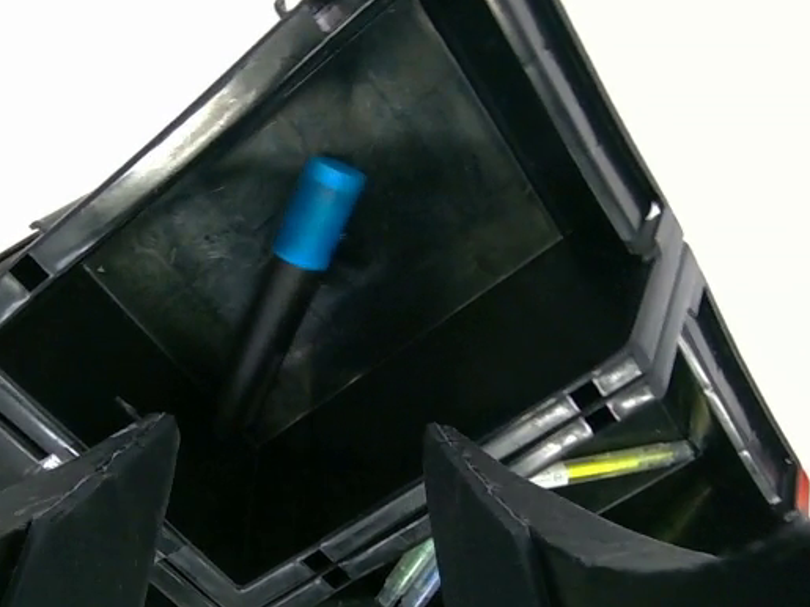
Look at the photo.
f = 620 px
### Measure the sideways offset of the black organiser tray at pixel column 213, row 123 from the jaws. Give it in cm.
1.7 centimeters left or so.

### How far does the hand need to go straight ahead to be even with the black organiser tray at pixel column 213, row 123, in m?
Close to 0.041 meters.

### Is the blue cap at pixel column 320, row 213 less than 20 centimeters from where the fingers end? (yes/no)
yes

